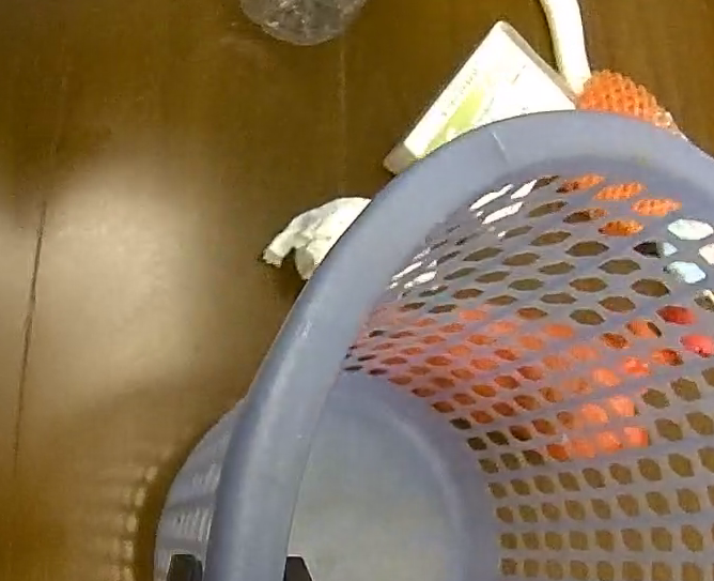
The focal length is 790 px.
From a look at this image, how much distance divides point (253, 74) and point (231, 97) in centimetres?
2.0

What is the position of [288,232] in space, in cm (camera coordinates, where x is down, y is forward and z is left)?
(-2.6, 36.3, 3.0)

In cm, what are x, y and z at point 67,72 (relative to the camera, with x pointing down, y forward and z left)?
(-10.4, 35.2, 13.0)

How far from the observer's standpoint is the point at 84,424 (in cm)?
32.1

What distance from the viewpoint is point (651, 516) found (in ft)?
0.776

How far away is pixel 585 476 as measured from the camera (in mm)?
254

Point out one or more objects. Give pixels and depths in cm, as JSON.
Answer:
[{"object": "basket", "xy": [548, 416], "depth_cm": 25.7}]

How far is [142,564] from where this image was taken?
0.320m

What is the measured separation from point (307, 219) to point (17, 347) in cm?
13.9

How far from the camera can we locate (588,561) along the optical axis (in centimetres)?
25.4

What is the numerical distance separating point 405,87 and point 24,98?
20.3 cm

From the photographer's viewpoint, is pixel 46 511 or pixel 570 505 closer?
pixel 570 505

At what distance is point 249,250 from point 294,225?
25 millimetres

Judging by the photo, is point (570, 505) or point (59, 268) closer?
point (570, 505)

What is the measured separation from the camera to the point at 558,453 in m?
0.259

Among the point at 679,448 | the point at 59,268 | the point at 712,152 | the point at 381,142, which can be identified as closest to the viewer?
the point at 679,448

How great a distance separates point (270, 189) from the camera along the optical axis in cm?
38.6

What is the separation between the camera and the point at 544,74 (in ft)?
1.509
